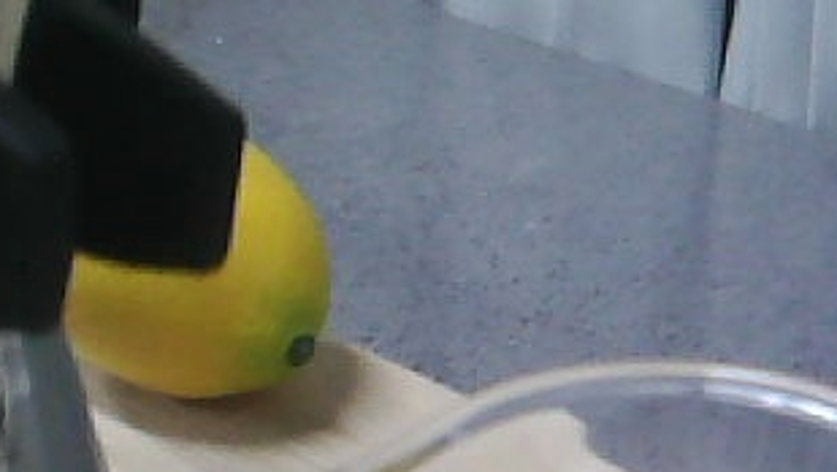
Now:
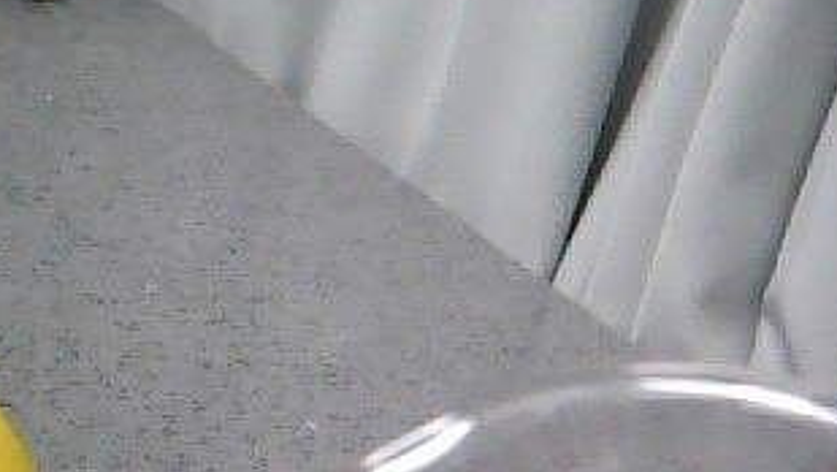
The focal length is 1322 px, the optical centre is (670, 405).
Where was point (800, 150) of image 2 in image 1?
out of view
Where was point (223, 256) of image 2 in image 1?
[409, 123]
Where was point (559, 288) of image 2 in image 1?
[727, 100]
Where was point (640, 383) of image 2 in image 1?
moved
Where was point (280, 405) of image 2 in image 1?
[496, 216]
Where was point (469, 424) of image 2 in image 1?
moved
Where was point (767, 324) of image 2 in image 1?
out of view
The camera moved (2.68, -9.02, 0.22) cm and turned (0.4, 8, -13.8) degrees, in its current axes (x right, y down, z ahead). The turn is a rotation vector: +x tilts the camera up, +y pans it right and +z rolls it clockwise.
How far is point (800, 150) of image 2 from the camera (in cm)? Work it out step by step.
Match in image 1: out of view, so can't triangulate
Depth ≈ 58.3 cm
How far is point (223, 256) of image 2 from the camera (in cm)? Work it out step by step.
Match in image 1: (409, 123)
Lens distortion: small
Without the rotation = (409, 123) rotated by (-0.4, -8, 13.8) degrees = (291, 45)
Shift in y = 45 - 256 = -211 px
Pixels from centre = 45 - 405 = -360 px
Depth = (focal length * move down - pixels from centre * move ahead) / shift = (1322 * (-9.02) - (-360) * 0.22) / (-211) = (-11924.44 - (-79.2)) / (-211) = -11845.24 / (-211) = 56.1 cm
